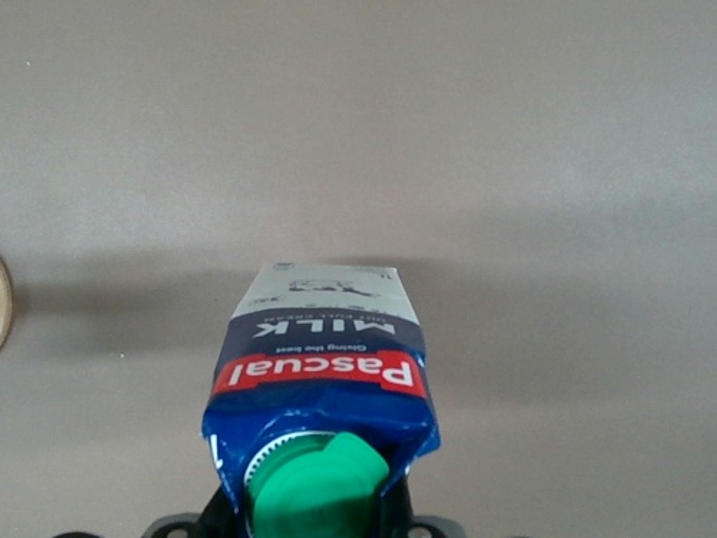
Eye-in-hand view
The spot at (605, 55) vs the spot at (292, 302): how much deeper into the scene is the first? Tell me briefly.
By about 8 in.
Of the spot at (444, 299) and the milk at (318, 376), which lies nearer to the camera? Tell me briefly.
The milk at (318, 376) is closest.
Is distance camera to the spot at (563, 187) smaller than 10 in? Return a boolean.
false
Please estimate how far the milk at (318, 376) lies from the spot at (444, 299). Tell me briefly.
I'd say 11 in.
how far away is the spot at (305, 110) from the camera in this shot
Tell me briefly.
Depth: 16 in.
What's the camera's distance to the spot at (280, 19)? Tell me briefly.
I'd estimate 15 in.
